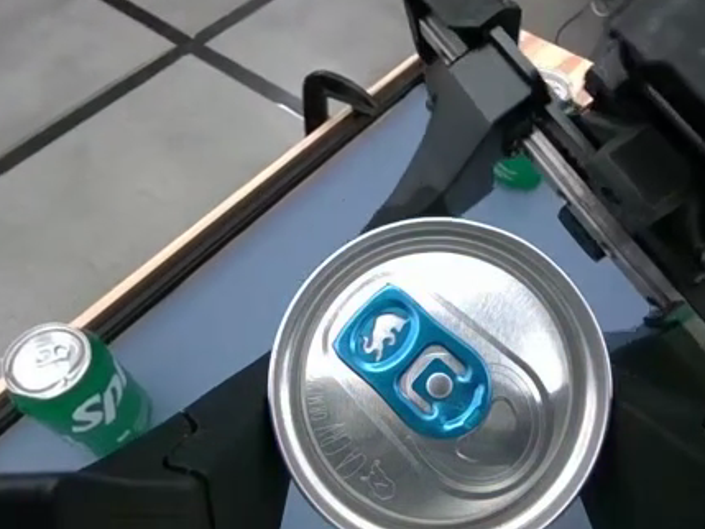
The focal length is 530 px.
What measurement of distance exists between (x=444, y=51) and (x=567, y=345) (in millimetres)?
128

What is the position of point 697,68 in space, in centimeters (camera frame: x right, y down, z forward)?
(7.9, -4.5, 11.8)

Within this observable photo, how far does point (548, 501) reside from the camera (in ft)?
0.26

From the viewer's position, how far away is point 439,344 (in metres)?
0.09

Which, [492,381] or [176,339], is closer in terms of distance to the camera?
[492,381]

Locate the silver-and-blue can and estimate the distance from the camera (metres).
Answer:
(441, 381), 0.084 metres

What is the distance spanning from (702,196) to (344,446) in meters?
0.12

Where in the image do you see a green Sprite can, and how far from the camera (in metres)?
(78,386), 0.353 metres

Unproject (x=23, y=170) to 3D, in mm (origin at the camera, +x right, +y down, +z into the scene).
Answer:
(-1051, -301, 1747)

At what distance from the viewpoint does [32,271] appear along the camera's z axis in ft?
5.03

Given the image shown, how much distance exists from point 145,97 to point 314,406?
82.73 inches

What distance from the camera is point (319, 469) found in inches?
3.21

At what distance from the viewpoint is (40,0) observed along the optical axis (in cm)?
227.9

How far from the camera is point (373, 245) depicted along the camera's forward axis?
91 mm

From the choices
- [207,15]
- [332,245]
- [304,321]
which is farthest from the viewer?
[207,15]

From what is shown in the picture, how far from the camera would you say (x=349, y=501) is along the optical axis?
0.08 meters

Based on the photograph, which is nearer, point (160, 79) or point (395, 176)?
point (395, 176)

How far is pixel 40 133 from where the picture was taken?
6.026 ft

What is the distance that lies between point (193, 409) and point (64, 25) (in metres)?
2.58
